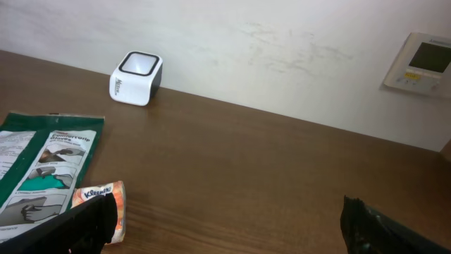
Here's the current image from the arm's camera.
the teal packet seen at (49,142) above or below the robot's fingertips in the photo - Above
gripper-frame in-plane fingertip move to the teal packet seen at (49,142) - Left by 10.2 inches and down by 3.5 inches
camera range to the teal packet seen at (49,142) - 13.2 inches
